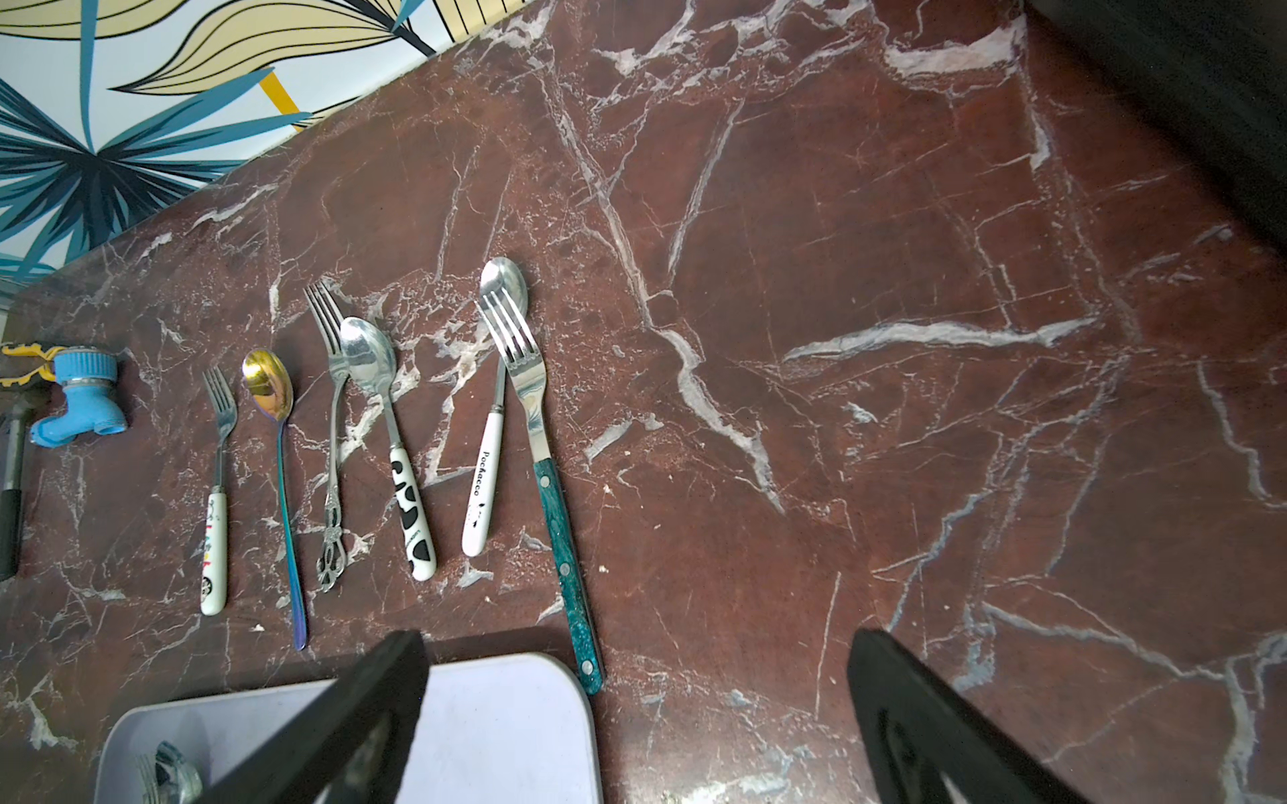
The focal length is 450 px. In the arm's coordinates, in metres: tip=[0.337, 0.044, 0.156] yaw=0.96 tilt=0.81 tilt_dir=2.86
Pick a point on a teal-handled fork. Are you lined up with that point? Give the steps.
Teal-handled fork: pixel (565, 528)
Spot straight below the gripper: (726, 587)
Error right in the image ≈ -0.087 m
Error up in the image ≈ 0.026 m
Image right, in the arm's axes = (cos(yaw), sin(yaw)) = (cos(0.96), sin(0.96)) = (0.574, 0.819)
Image up, in the arm's axes = (-sin(yaw), cos(yaw)) = (-0.819, 0.574)
Move = error right × image right + error up × image up = -0.087 × (0.574, 0.819) + 0.026 × (-0.819, 0.574) = (-0.071, -0.056) m
Target = tip + move = (0.337, 0.044) + (-0.071, -0.056) = (0.266, -0.012) m
Distance to move = √((-0.071)² + (-0.056)²) = 0.090 m
Lined up (within 0.02 m)? 0.090 ≥ 0.02, so no
